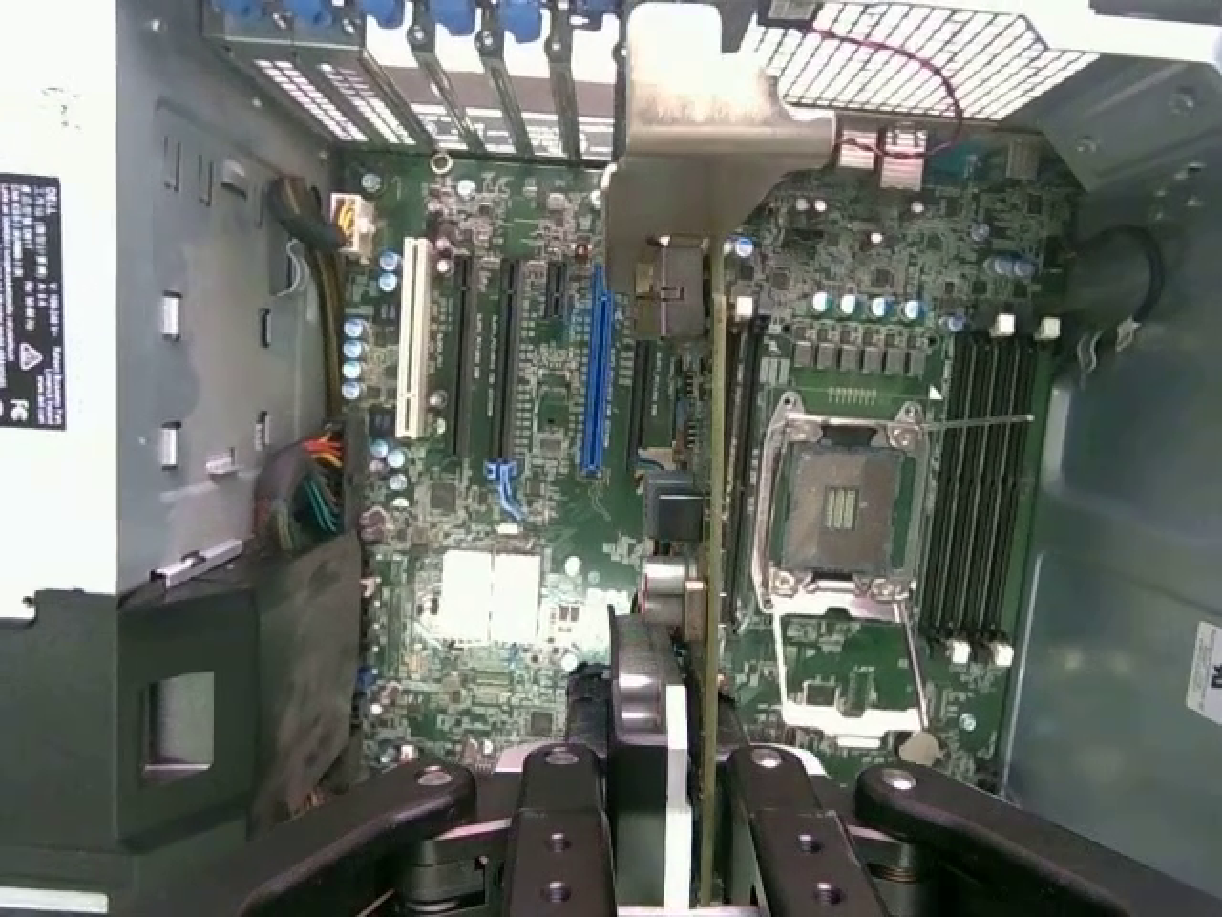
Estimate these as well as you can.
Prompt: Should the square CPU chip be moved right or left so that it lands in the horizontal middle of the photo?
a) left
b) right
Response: a

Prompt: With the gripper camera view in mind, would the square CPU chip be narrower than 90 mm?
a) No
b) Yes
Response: b

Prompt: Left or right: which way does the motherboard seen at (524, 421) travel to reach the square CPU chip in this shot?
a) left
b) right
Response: b

